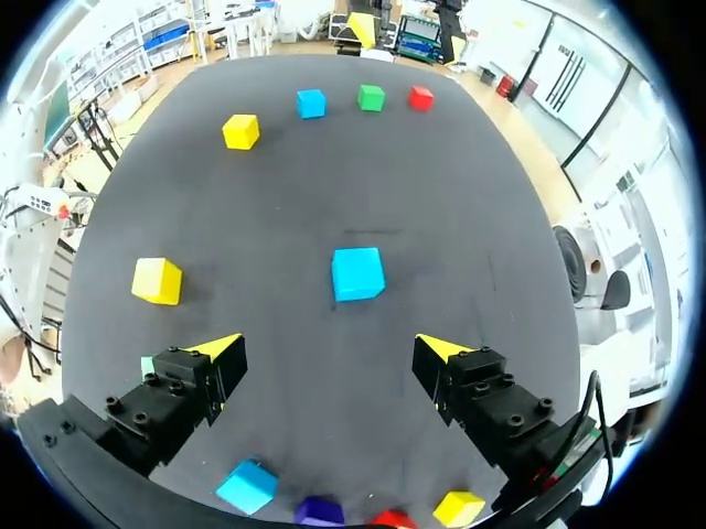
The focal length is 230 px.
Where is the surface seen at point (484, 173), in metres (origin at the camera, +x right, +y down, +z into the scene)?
(0.206, -0.115, 0.263)

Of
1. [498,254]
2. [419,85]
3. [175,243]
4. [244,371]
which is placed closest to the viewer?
[244,371]

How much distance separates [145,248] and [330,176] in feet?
0.665

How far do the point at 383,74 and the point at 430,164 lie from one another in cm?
28.4

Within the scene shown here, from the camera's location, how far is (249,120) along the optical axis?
0.211 meters

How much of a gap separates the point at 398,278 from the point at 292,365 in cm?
10.8

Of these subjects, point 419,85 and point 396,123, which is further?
point 419,85

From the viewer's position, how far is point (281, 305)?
0.169 m

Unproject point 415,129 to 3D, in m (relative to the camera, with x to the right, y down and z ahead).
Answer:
(0.110, -0.179, 0.281)

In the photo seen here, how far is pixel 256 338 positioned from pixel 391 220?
0.502ft

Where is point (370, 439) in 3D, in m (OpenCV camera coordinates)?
(0.024, 0.136, 0.132)

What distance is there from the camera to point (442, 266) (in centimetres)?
19.6

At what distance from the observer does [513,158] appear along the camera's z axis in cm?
30.1

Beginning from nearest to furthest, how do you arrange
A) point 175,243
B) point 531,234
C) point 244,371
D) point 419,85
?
point 244,371
point 175,243
point 531,234
point 419,85

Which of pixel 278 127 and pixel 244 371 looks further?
pixel 278 127

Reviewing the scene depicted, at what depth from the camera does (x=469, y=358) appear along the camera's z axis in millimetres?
67

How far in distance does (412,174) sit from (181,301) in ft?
0.853

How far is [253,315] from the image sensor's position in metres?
0.163

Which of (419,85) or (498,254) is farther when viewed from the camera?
(419,85)

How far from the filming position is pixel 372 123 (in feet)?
0.896

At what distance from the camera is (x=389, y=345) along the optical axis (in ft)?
0.539

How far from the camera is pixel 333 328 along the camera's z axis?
16.6cm

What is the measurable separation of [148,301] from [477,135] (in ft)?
1.642
